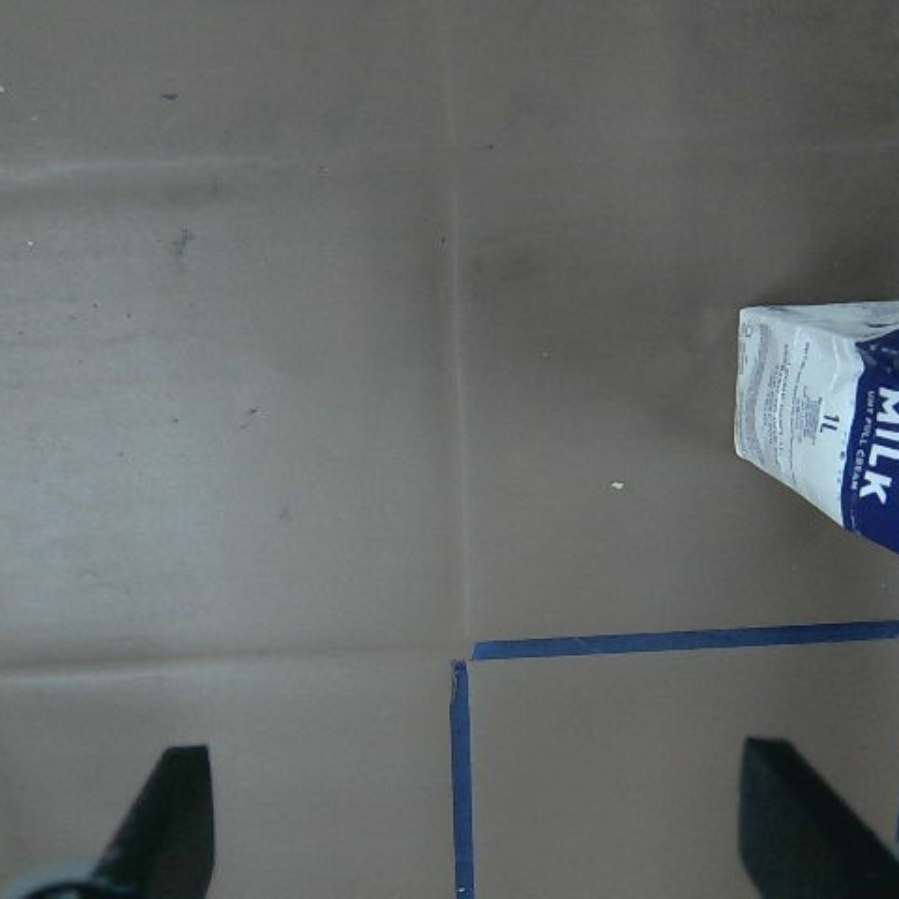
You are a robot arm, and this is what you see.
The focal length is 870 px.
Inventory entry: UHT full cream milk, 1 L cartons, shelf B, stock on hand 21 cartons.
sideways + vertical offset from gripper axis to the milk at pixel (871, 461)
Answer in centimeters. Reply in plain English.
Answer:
Jog 14.5cm to the right and 4.2cm up.
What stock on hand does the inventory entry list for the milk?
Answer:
21 cartons
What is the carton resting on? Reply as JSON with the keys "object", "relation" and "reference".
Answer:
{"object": "milk carton", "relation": "on", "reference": "creased brownish-grey surface"}
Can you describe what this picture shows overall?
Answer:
A creased, brownish-grey surface is seen from above, with strips of blue tape on its lower part. A blue and white milk carton is partly in view at the right edge. Two dark gripper fingers reach in from the bottom.
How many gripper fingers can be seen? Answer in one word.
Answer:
Two
